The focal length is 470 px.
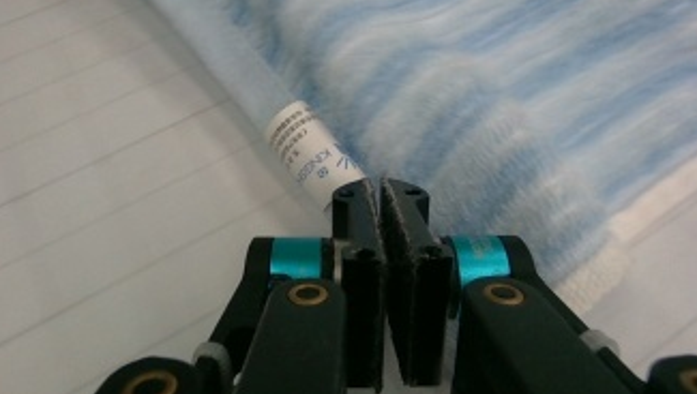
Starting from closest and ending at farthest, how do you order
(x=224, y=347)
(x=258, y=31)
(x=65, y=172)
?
(x=224, y=347), (x=65, y=172), (x=258, y=31)

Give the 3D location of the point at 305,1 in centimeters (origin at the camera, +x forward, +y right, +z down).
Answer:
(14.7, -1.4, -6.2)

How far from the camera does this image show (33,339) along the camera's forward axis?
0.105 meters

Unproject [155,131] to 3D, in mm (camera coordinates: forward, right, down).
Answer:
(136, -57, -19)

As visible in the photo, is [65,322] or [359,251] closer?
[359,251]

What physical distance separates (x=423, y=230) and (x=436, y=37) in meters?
0.089

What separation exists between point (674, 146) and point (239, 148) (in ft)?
0.391

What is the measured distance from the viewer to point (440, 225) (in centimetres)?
10.5

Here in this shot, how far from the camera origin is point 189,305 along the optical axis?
108 mm

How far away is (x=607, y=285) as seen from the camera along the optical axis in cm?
10.1

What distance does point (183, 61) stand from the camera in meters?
0.151

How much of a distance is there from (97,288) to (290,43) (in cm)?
8.9

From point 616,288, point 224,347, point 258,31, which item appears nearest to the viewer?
point 224,347

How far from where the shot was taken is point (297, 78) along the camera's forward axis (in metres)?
0.141

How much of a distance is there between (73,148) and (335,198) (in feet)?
0.292

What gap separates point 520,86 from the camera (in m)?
0.142

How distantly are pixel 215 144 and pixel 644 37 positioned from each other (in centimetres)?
13.8

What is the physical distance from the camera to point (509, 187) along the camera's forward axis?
3.91 inches

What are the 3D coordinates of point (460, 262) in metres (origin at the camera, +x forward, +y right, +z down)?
(0.079, 0.019, 0.011)

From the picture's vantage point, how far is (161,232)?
0.118 meters

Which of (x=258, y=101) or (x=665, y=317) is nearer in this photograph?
(x=665, y=317)

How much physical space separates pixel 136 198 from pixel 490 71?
0.109 meters

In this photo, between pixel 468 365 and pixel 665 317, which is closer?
pixel 468 365
